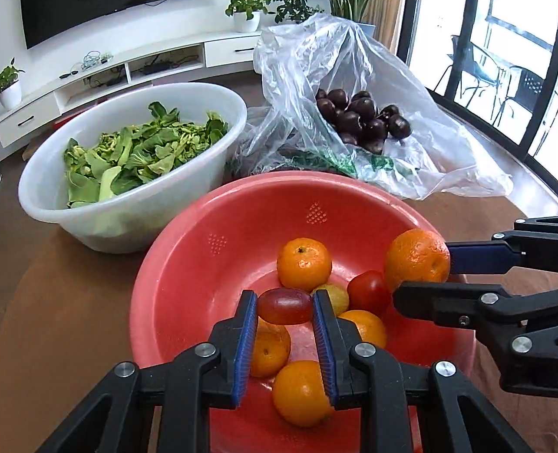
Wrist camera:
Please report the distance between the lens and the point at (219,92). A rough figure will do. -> 26 cm or so.
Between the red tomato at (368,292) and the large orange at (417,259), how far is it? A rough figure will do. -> They're about 6 cm apart.
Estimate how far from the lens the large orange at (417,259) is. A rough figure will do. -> About 12 cm from the camera.
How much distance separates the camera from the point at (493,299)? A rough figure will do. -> Maybe 7 cm.
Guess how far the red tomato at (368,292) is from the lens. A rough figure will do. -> I'd say 17 cm.
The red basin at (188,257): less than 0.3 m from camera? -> yep
